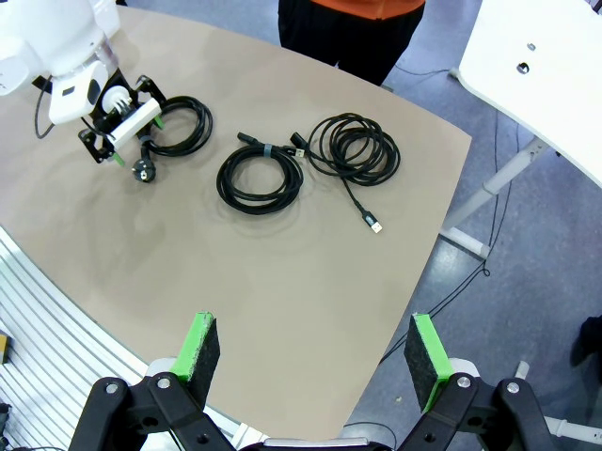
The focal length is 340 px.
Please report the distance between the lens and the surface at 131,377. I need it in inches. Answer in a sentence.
The z-distance from the camera to the surface at 131,377 is 21.9 in.
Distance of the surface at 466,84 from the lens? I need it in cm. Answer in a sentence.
Relative to the camera, the surface at 466,84 sits at a depth of 63.1 cm.
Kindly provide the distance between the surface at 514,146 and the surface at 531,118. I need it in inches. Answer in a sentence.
A straight line from the surface at 514,146 to the surface at 531,118 would be 48.1 in long.
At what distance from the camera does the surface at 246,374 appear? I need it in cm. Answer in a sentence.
Looking through the camera, the surface at 246,374 is about 43.8 cm away.
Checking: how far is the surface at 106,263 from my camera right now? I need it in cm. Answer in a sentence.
The camera sees the surface at 106,263 at a depth of 47.8 cm.
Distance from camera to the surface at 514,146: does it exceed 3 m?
Nope
